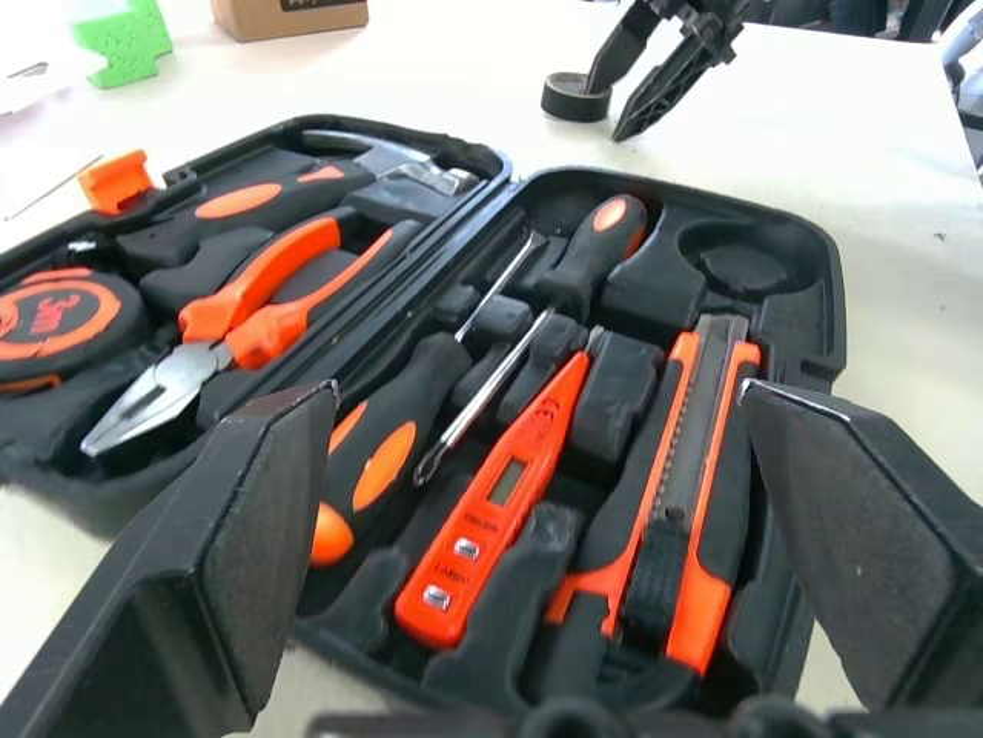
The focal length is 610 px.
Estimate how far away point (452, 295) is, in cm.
23.0
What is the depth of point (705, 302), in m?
0.237
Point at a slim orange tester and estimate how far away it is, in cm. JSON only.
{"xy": [492, 506], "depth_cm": 16.2}
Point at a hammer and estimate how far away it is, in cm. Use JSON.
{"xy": [392, 152], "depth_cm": 31.8}
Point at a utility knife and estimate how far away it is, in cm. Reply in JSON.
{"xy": [693, 475], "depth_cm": 17.1}
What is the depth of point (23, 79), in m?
0.412
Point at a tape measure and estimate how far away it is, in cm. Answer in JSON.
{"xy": [54, 314], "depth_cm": 21.3}
